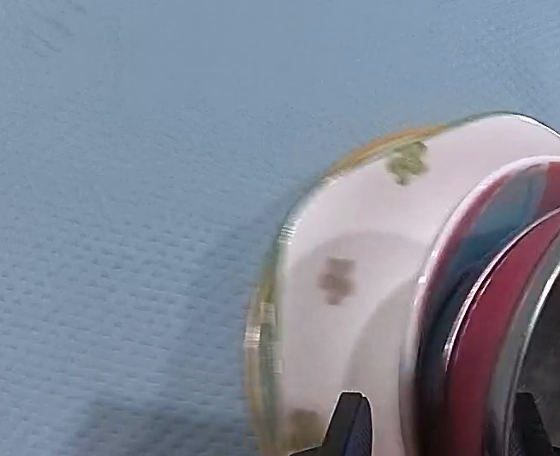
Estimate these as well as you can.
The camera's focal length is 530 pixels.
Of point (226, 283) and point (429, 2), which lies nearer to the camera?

point (226, 283)

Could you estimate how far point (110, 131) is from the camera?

8.0 in

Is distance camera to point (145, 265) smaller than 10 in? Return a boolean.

true

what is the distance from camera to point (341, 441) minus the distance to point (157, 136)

-4.3 in

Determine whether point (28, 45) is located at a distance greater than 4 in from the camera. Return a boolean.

true

